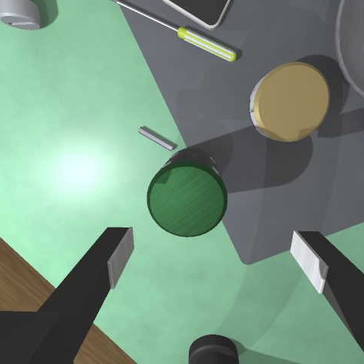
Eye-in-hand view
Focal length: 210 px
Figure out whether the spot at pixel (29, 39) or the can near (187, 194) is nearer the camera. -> the can near (187, 194)
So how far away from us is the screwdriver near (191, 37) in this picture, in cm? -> 23.7 cm
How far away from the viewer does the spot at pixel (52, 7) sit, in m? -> 0.254 m
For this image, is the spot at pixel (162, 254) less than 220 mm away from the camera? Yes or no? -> no
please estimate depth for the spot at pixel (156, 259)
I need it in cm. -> 33.6 cm
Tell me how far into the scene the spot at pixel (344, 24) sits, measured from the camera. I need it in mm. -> 216 mm
